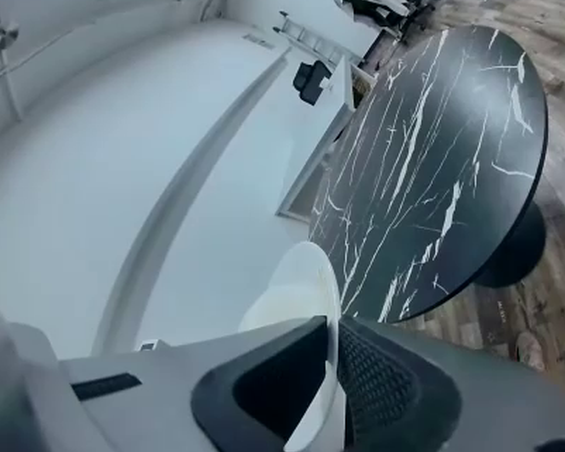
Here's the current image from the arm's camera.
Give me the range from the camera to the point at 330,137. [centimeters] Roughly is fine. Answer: Roughly 101 cm.
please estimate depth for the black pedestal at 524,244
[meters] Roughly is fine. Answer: Roughly 0.47 m.
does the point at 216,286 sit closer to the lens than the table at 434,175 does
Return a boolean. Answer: False
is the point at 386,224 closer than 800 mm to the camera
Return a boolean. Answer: True
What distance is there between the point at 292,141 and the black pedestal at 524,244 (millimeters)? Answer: Roughly 2108 mm.
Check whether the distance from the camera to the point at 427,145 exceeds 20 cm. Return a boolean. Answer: True
